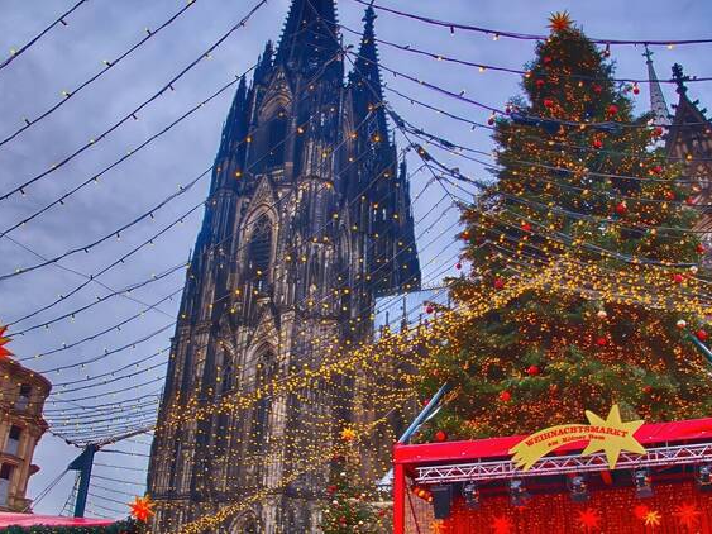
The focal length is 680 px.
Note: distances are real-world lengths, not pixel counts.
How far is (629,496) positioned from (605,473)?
77cm

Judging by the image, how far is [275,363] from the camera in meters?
25.7

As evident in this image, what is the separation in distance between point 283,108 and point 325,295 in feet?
38.8

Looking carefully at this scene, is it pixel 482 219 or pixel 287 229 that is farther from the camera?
pixel 287 229

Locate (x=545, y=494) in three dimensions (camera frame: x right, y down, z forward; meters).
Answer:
(2.72, 3.26, 9.75)

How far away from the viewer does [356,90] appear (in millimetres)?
36723

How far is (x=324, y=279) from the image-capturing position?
89.2 feet

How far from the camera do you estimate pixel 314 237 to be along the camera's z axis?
27702mm

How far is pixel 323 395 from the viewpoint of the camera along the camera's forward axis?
24.8 m

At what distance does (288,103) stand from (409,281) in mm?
10799

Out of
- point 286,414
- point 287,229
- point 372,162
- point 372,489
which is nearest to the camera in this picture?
point 372,489

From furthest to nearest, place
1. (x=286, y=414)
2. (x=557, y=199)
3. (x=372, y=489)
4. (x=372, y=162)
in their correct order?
1. (x=372, y=162)
2. (x=286, y=414)
3. (x=372, y=489)
4. (x=557, y=199)

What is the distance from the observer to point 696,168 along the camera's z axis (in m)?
18.7

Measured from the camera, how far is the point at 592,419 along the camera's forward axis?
293 inches

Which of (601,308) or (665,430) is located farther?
(601,308)

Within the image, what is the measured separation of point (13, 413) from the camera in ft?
73.4

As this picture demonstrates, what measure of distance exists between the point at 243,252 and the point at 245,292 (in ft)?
6.91

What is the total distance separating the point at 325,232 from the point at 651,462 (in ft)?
71.8

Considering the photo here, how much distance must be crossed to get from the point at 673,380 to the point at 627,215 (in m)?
2.54

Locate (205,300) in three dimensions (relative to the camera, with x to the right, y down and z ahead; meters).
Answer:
(-6.60, 1.47, 30.00)

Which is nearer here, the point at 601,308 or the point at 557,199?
the point at 601,308

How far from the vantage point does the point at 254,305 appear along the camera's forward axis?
28664 millimetres

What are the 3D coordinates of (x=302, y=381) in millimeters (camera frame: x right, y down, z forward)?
(-1755, 3781, 22546)
